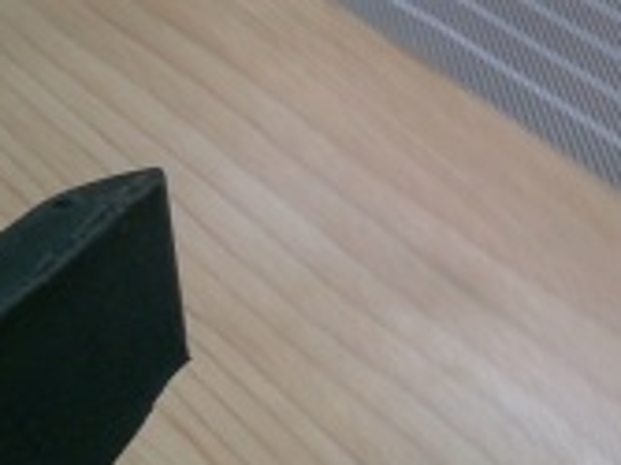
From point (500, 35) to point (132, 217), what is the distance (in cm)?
17.4

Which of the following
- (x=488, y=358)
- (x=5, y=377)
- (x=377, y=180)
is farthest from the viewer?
(x=377, y=180)

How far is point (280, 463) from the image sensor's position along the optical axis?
0.606ft

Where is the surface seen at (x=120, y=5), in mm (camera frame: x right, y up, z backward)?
(-56, 70, -261)

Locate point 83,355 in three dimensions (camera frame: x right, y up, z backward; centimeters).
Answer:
(-1.8, -1.0, -7.5)

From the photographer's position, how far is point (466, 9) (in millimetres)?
236

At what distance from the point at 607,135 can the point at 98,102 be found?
142mm

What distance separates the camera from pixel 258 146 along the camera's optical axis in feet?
0.742

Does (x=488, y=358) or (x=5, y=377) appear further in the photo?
(x=488, y=358)

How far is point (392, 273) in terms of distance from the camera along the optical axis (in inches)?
7.90

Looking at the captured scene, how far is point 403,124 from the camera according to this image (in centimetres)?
22.1

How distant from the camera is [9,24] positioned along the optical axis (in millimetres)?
264

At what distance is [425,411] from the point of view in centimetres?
18.3

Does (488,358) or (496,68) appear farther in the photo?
(496,68)

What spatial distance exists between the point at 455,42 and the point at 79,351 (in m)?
0.180

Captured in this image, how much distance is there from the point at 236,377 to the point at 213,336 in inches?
0.46

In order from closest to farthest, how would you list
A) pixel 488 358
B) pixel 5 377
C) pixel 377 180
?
1. pixel 5 377
2. pixel 488 358
3. pixel 377 180

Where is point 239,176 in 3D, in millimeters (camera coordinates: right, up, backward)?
(-17, 15, -222)

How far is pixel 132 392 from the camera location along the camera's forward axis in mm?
83

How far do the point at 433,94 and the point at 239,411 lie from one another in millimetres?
97

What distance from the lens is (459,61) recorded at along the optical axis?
22.8cm

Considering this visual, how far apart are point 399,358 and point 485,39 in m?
0.099
